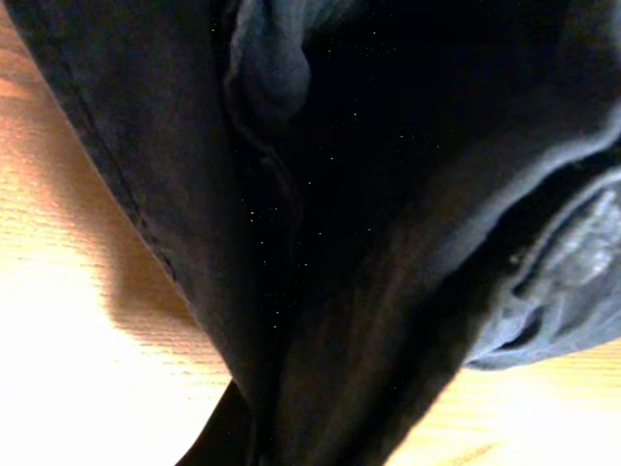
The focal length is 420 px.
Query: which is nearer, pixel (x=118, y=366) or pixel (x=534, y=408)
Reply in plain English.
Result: Pretty sure it's pixel (x=118, y=366).
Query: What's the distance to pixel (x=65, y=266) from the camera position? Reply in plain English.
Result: It's about 0.188 meters away.
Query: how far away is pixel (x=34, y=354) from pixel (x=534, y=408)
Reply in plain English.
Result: approx 0.352 meters
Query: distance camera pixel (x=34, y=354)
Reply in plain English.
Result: It's 0.184 meters away.
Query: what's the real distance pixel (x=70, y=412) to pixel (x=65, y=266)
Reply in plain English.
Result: Somewhere around 0.072 meters.
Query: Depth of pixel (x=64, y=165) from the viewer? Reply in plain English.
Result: It's about 0.186 meters away.
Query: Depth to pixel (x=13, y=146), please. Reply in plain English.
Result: It's roughly 0.176 meters from the lens.
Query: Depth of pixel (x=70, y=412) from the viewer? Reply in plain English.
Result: Depth: 0.193 meters.
